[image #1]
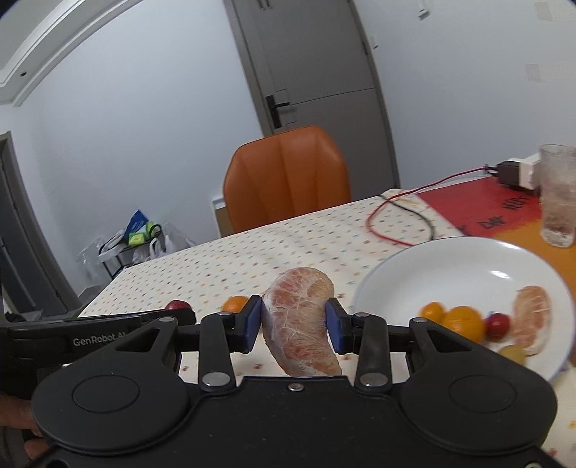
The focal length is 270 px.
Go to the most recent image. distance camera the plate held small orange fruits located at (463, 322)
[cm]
Approx. 17.0 centimetres
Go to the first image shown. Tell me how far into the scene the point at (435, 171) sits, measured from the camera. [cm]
Approx. 129.3 centimetres
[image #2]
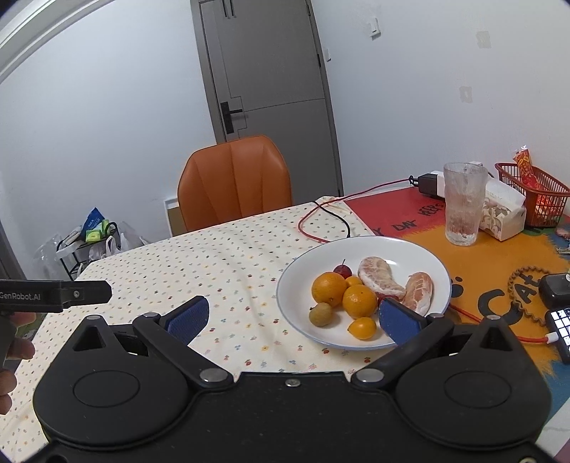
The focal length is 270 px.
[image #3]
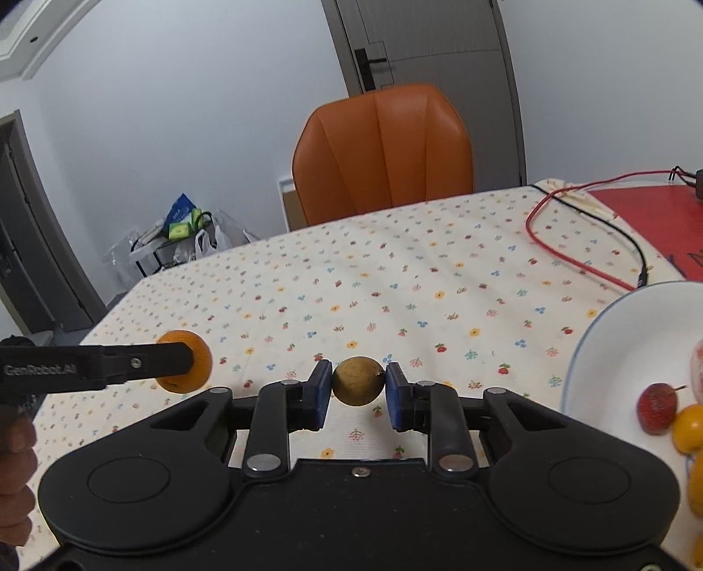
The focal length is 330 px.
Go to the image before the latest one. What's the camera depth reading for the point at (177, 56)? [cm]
Approx. 148.1 centimetres
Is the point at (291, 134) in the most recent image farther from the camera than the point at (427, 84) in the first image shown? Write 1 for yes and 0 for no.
1
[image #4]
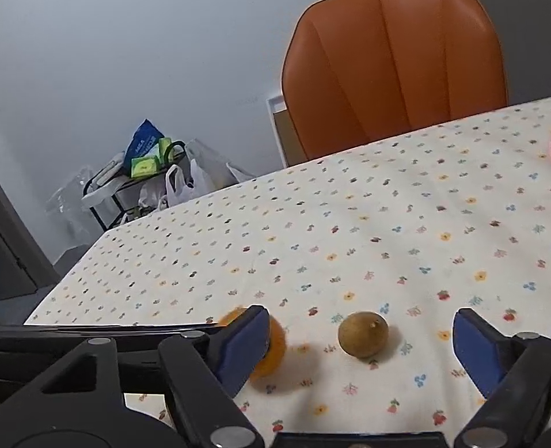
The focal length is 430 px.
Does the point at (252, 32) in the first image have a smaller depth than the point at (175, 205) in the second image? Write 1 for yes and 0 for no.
1
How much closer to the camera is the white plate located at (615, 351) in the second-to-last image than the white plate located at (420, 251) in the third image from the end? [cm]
19.9 centimetres
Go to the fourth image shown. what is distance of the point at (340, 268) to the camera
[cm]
Approx. 31.2 centimetres
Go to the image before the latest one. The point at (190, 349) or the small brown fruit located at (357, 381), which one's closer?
The small brown fruit located at (357, 381)
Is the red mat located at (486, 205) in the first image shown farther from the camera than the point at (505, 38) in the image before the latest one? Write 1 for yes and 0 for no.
0
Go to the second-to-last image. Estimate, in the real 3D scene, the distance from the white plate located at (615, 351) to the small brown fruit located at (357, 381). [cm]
Approx. 13.7 centimetres
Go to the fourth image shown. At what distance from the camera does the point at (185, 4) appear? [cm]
Approx. 174.8 centimetres
